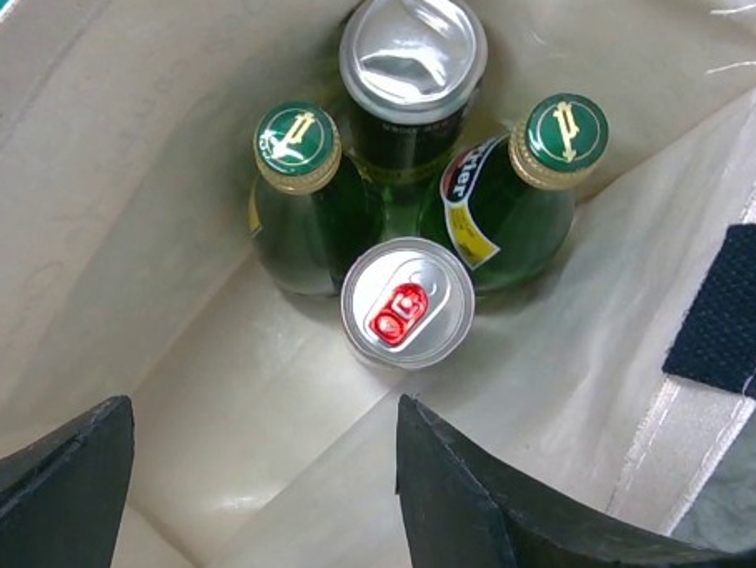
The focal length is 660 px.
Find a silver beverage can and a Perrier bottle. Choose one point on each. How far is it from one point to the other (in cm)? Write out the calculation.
Silver beverage can: pixel (407, 293), depth ≈ 25.6 cm
Perrier bottle: pixel (498, 210), depth ≈ 25.3 cm
Gap across the image ≈ 4.8 cm
Depth gap = 25.6 - 25.3 = 0.3 cm
Distance = √(gap across the image² + depth gap²) = √(4.8² + 0.3²) = 4.8 cm
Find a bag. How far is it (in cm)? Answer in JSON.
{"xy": [44, 260], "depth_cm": 22.6}
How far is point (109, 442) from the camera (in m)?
0.132
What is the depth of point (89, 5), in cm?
17.3
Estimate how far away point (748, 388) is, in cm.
12.7
